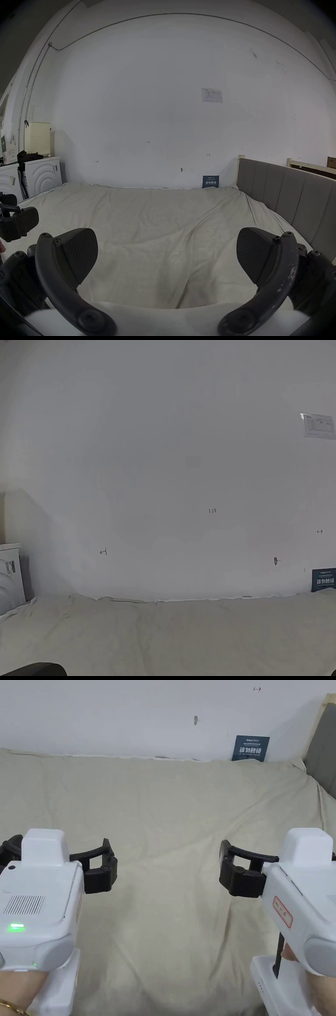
**I want to know how far the surface at 333,568 is from the surface at 217,580.
A: 1044 millimetres
B: 683 millimetres**
B

**Estimate the camera's range to the surface at 321,454.
A: 3078 millimetres
B: 1560 millimetres
C: 1111 millimetres
D: 2192 millimetres**
C

**Estimate the depth separation of the surface at 69,635 relative to the surface at 208,675.
A: 79 millimetres
B: 141 millimetres
C: 252 millimetres
D: 451 millimetres**
C

**Could you estimate how far the surface at 217,580 is from the camera?
A: 1152 millimetres
B: 2287 millimetres
C: 4543 millimetres**
A

**Which one is more distant from the lens: the surface at 244,612 or the surface at 194,641?
A: the surface at 194,641
B: the surface at 244,612**
B

**At what distance from the camera does the surface at 333,568 appear?
A: 1029 millimetres
B: 2084 millimetres**
A

